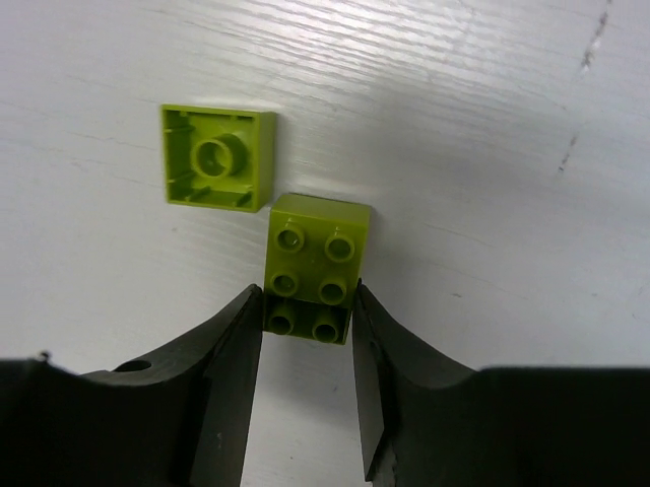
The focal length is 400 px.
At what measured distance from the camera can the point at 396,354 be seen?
84 millimetres

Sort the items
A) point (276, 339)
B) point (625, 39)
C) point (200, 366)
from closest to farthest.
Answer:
point (200, 366), point (625, 39), point (276, 339)

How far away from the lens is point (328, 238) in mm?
123

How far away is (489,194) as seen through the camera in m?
0.142

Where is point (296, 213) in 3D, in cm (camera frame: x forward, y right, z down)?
(12.5, -0.9, -1.1)

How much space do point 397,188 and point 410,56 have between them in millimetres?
44

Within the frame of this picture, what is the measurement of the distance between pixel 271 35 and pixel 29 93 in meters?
0.097

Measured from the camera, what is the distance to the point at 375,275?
158 millimetres

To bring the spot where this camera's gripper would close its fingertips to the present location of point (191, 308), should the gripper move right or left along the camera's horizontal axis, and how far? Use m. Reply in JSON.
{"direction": "left", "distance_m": 0.053}

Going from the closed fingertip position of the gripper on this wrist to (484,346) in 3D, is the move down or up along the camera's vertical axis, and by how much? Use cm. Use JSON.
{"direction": "down", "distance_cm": 2.3}

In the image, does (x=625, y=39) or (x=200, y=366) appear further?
(x=625, y=39)

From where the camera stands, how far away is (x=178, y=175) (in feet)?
0.440

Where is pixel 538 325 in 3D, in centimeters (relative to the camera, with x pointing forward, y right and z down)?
(15.6, 8.5, 3.0)

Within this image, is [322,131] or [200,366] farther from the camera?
[322,131]

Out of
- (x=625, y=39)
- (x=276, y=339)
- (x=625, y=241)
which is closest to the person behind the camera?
(x=625, y=39)

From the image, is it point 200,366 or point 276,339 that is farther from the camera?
point 276,339

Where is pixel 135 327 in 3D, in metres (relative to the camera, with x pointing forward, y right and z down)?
(0.182, -0.087, 0.036)

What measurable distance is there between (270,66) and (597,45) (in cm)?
10.4

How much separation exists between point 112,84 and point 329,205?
0.303 ft

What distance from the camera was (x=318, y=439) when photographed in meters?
0.192

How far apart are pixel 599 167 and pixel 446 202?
5.2cm

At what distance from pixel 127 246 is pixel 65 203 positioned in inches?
1.20

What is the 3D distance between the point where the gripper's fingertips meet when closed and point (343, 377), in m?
0.051

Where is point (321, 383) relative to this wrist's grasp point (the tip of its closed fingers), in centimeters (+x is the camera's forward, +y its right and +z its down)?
(3.0, 0.5, 4.4)

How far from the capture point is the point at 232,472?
0.095 m

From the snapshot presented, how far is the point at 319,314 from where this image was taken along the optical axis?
5.50 inches

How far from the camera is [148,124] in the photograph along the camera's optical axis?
0.148 m
